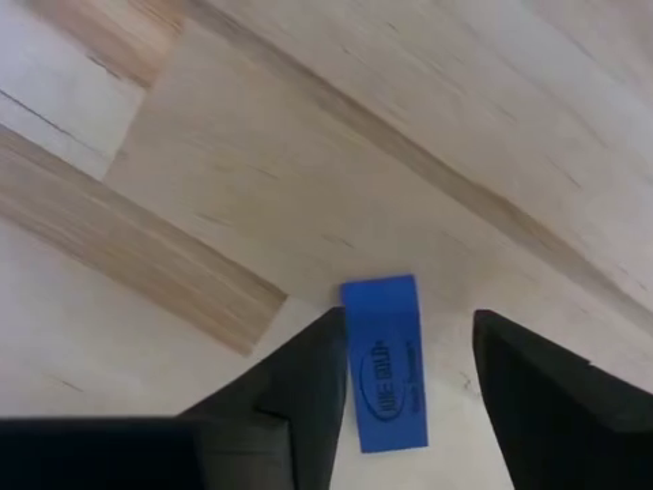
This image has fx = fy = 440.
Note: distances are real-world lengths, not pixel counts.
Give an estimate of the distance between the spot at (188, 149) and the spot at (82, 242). around 36 millimetres
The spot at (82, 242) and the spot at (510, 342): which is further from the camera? the spot at (82, 242)
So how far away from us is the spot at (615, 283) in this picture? around 108 millimetres
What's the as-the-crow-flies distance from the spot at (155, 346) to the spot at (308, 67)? around 80 millimetres
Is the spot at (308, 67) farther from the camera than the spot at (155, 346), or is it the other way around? the spot at (155, 346)
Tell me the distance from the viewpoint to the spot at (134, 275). around 114 millimetres
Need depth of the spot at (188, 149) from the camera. around 105 millimetres
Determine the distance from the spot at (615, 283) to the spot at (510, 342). around 49 millimetres
